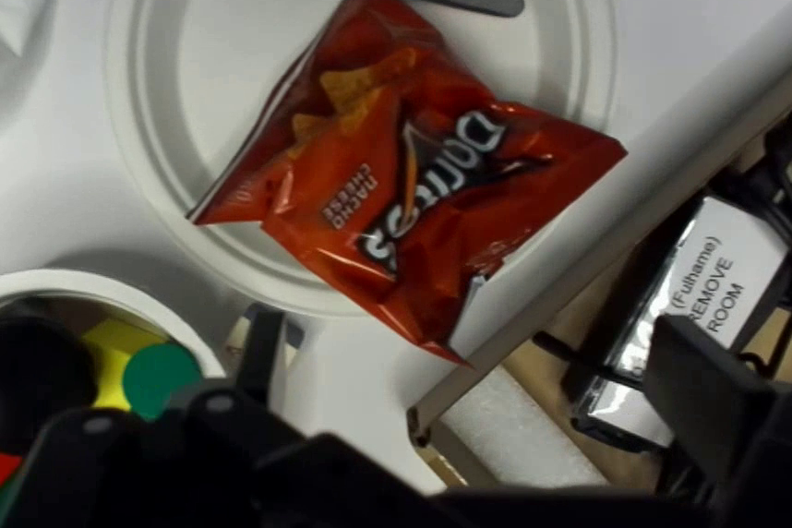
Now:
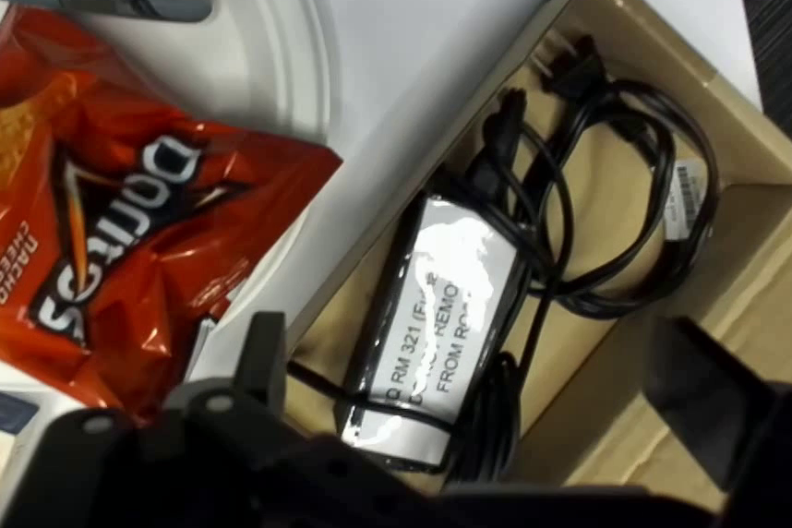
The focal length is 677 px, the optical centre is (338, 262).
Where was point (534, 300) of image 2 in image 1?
[783, 310]
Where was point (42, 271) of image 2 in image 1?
[377, 206]
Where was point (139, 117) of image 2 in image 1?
[458, 92]
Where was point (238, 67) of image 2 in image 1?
[531, 61]
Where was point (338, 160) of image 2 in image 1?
[623, 151]
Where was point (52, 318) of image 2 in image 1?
[376, 248]
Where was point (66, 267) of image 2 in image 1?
[397, 206]
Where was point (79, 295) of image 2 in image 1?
[398, 232]
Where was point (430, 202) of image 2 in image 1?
[708, 201]
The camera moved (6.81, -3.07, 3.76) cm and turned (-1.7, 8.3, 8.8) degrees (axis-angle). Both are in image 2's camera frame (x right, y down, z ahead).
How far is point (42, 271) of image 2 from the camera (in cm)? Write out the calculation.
Match in image 1: (377, 206)
Lens distortion: small
With the camera's turn undone = (377, 206) rotated by (1.7, -8.3, -8.8) degrees = (268, 188)
Parallax in x = 268 - 42 = 226 px
Pixels from centre = 268 - 338 = -70 px
Depth = (focal length · move right - pixels from centre · move ahead) / parallax = (677 · 6.81 - (-70) · 3.76) / 226 = (4610.37 - (-263.2)) / 226 = 4873.57 / 226 = 21.6 cm
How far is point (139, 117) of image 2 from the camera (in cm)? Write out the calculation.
Match in image 1: (458, 92)
Lens distortion: small
With the camera's turn undone = (458, 92) rotated by (1.7, -8.3, -8.8) degrees = (331, 64)
Parallax in x = 331 - 139 = 192 px
Pixels from centre = 331 - 338 = -7 px
Depth = (focal length · move right - pixels from centre · move ahead) / parallax = (677 · 6.81 - (-7) · 3.76) / 192 = (4610.37 - (-26.32)) / 192 = 4636.69 / 192 = 24.1 cm
